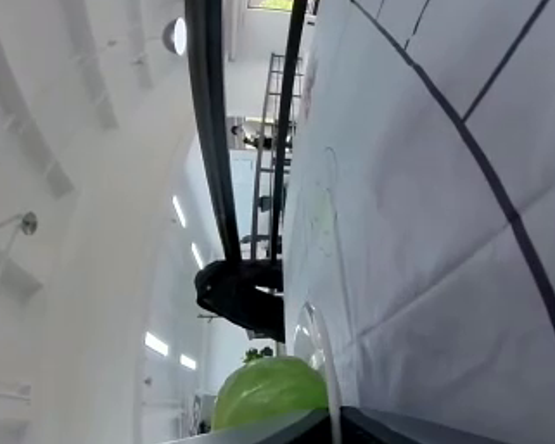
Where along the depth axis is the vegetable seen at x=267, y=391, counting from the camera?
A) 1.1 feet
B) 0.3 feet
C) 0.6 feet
B
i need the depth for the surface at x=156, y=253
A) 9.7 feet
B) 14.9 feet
A
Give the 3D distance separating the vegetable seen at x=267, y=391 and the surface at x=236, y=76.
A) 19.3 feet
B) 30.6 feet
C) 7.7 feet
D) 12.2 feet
A
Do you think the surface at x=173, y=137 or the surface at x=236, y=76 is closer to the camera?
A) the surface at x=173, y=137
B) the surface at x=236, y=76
A
